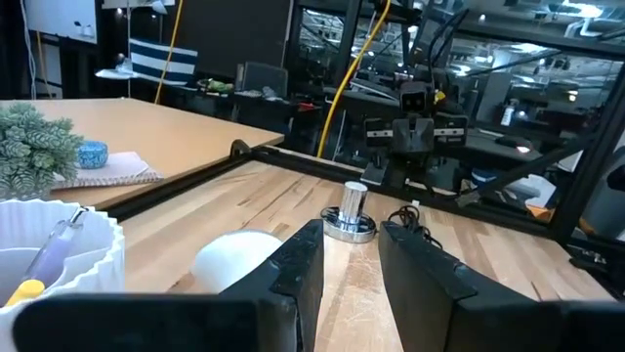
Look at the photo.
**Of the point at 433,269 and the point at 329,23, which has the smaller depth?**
The point at 433,269 is closest.

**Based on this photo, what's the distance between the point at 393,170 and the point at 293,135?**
Somewhere around 2005 millimeters.

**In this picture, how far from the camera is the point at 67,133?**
422 millimeters or so.

